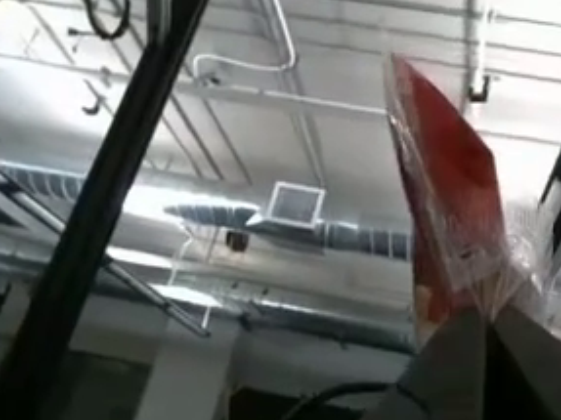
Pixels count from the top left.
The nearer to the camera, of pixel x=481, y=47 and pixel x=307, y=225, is pixel x=481, y=47.
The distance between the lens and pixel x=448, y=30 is 8.8 feet.
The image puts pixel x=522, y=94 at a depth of 9.4 feet.
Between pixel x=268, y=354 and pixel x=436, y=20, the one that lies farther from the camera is pixel x=268, y=354.
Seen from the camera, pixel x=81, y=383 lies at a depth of 20.3 feet.
